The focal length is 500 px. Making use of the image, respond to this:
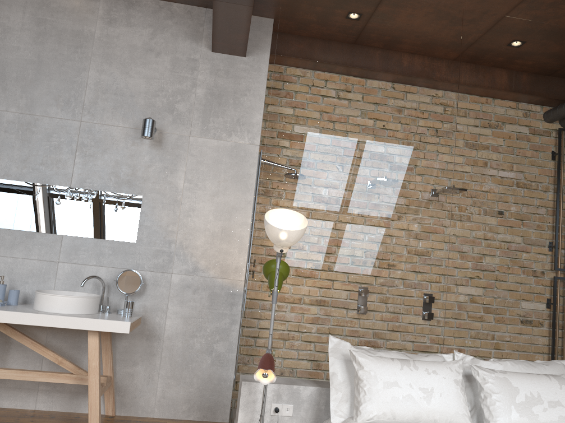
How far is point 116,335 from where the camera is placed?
3.84 m

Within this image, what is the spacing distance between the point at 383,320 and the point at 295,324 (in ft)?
2.04

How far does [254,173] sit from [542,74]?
2.40 meters

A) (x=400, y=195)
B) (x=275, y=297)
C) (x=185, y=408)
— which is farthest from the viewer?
(x=185, y=408)

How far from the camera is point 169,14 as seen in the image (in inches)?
165

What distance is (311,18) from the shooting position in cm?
368

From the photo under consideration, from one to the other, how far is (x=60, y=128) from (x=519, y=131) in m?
3.58

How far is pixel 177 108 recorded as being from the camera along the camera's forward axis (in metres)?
4.10

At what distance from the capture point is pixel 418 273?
140 inches

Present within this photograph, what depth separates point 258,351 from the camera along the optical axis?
11.0ft

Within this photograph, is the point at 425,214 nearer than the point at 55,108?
Yes

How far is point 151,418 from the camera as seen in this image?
379 centimetres

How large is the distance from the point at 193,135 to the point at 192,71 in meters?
0.55

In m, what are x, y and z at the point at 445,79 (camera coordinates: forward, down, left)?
(3.77, -1.00, -1.23)

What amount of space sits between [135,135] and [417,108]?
2222mm

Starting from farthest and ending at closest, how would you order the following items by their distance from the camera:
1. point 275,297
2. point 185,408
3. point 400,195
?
point 185,408 → point 400,195 → point 275,297

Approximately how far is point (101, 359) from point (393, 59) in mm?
3182

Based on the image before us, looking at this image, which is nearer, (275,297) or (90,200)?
(275,297)

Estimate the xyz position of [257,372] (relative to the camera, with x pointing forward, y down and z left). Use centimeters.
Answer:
(287, 93, 14)

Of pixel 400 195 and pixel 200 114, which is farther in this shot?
pixel 200 114

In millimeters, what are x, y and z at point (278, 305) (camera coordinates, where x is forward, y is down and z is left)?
(3402, 645, 27)

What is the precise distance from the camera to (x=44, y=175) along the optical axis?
3.90m

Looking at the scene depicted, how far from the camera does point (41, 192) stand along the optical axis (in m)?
3.87
